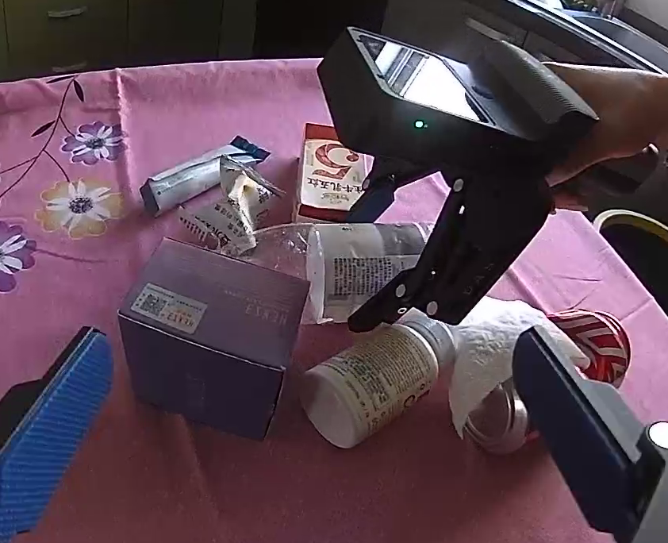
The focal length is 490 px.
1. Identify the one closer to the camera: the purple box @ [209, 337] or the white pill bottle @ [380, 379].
The purple box.
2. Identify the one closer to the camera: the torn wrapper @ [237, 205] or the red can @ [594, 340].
The red can.
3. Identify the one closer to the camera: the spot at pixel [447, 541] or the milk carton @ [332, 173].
The spot at pixel [447, 541].
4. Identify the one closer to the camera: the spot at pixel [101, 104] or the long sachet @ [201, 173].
The long sachet @ [201, 173].
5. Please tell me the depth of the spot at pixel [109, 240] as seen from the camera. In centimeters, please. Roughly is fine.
32 cm.
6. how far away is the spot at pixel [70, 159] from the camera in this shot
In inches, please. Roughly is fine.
15 in.
